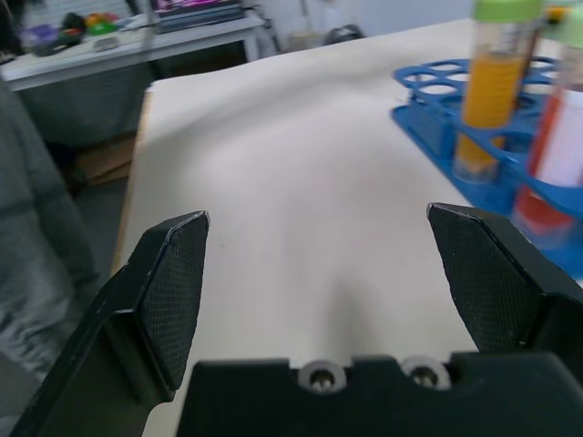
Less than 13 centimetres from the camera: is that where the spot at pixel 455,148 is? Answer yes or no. No
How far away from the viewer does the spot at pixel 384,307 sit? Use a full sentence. The distance between the lens and the spot at pixel 384,307 is 18.1 centimetres.
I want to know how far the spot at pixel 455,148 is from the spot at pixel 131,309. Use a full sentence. The spot at pixel 455,148 and the spot at pixel 131,309 are 26.5 centimetres apart.
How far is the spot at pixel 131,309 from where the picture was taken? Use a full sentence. From the lens, the spot at pixel 131,309 is about 6.0 centimetres away.
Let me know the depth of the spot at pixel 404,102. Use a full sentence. The spot at pixel 404,102 appears at a camera distance of 38.3 centimetres.
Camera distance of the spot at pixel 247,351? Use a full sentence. Seen from the camera, the spot at pixel 247,351 lies at a depth of 17.2 centimetres.
